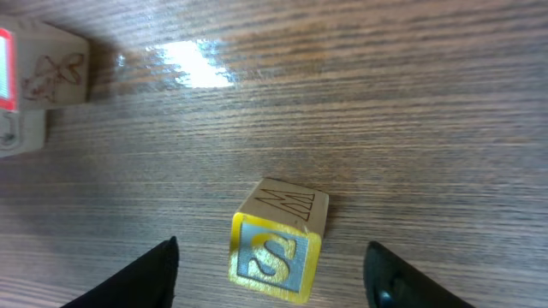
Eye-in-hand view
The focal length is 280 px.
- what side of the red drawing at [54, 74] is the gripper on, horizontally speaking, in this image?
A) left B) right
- B
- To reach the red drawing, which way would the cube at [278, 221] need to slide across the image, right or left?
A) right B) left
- B
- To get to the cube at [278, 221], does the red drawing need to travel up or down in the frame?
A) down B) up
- A
